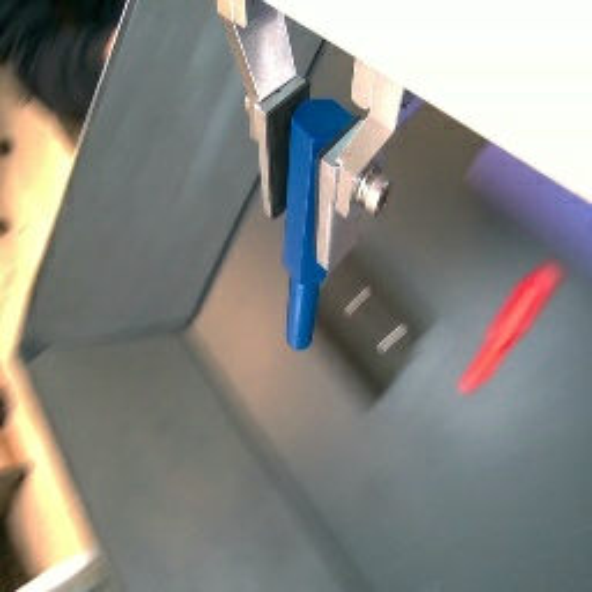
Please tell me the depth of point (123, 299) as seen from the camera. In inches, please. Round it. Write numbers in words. Twenty inches
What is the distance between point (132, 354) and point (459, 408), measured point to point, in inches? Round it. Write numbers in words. Seventeen inches
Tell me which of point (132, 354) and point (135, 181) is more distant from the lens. Point (132, 354)
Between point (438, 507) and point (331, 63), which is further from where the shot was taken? Point (331, 63)
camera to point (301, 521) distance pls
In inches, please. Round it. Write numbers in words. Eighteen inches
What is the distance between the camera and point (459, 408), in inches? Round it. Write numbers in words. Fifteen inches
